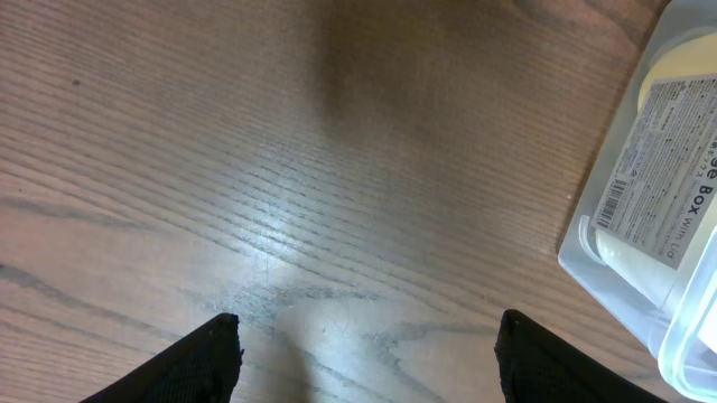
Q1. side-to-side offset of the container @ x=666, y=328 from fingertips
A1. Right 125 mm

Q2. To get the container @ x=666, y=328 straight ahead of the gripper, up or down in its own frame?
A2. Down

